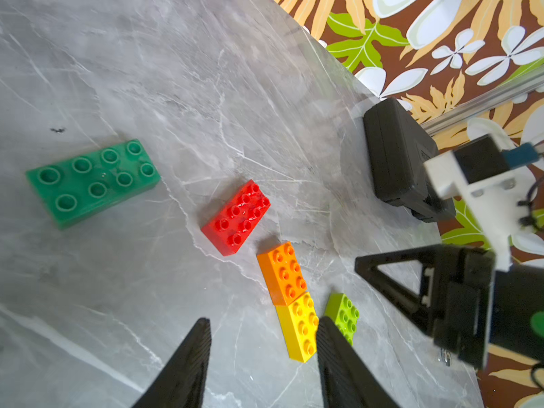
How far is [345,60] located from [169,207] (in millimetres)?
522

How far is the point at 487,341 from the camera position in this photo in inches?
5.73

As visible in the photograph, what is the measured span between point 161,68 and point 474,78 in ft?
2.41

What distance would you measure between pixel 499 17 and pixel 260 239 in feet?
2.04

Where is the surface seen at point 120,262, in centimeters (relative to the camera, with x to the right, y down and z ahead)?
(-10.3, 3.7, 15.1)

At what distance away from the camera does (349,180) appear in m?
0.38

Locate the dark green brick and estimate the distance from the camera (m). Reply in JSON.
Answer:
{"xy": [91, 182], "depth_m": 0.136}

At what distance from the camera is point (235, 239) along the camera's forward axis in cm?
19.1

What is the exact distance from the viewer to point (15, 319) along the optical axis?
11.5 cm

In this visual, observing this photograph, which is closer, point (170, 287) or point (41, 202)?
point (41, 202)

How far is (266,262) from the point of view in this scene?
0.21 meters

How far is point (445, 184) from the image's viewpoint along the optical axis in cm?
19.0

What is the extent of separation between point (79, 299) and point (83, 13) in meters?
0.20

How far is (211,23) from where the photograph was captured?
0.27 meters

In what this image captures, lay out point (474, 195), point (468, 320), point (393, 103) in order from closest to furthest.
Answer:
point (468, 320) → point (474, 195) → point (393, 103)

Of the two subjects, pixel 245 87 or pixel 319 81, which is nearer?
pixel 245 87

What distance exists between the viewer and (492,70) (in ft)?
1.86

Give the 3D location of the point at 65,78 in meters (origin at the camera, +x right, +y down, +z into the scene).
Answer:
(-0.148, -0.084, 0.157)
